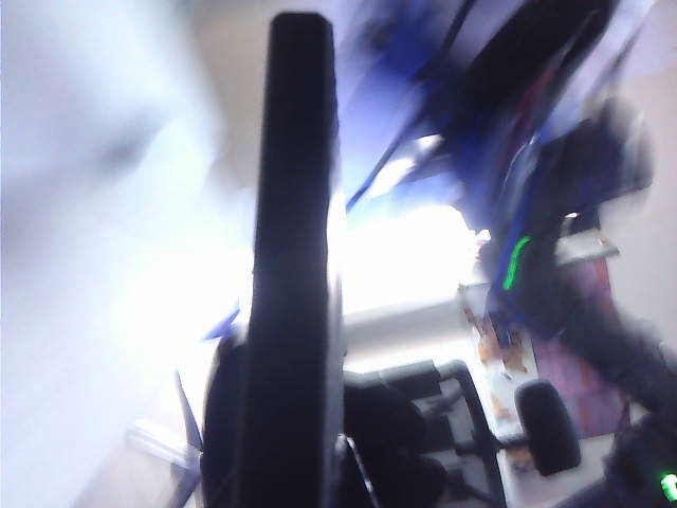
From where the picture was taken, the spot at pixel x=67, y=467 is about 233mm away.
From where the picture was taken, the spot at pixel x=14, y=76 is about 194mm away.
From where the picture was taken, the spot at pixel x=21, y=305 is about 231mm away.
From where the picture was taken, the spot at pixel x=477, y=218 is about 305mm away.
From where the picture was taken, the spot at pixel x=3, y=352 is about 215mm away.
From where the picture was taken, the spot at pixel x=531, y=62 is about 228mm away.
